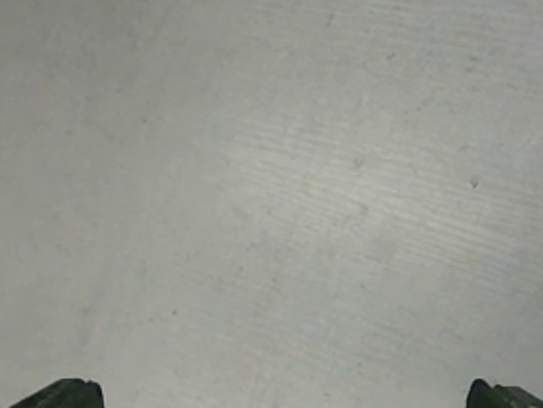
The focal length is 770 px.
The z-distance from the camera to the spot at [479, 236] is 33.4cm.
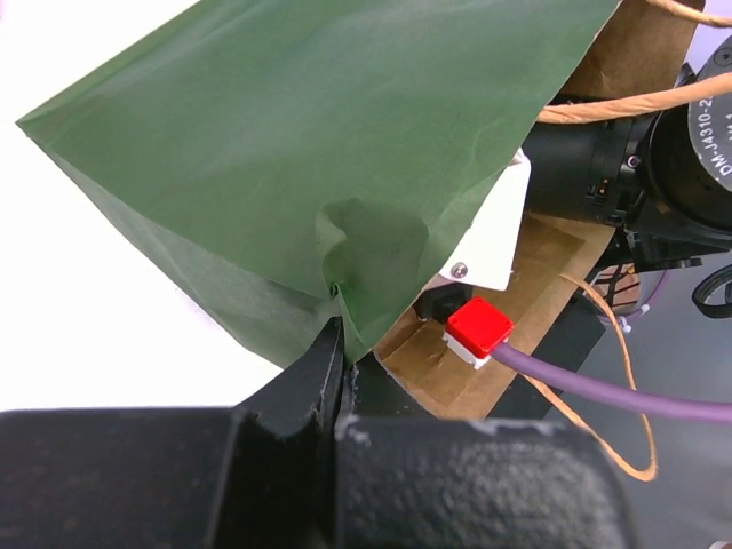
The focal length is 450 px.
The z-distance from the camera to the spot at [634, 225] is 19.7cm.
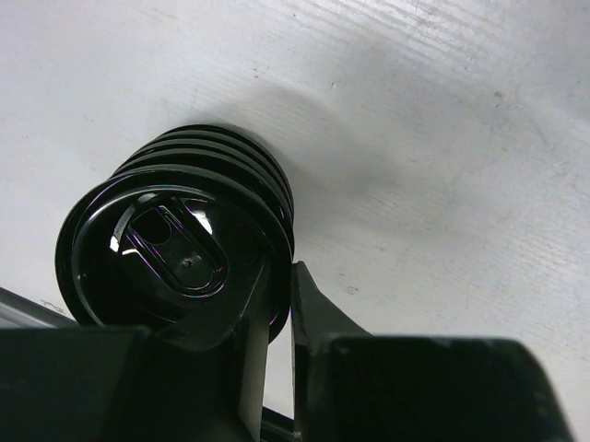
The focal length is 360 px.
The z-distance from the camera to the spot at [394, 192] is 19.4cm.
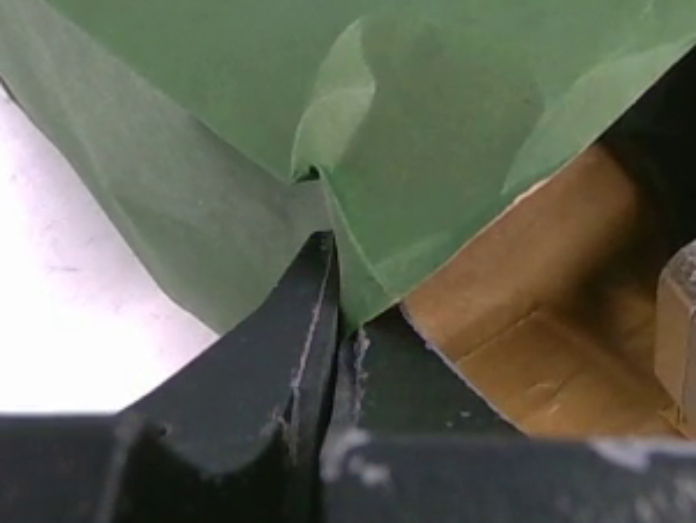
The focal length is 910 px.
The z-distance from the camera to the spot at [206, 440] is 7.3cm.
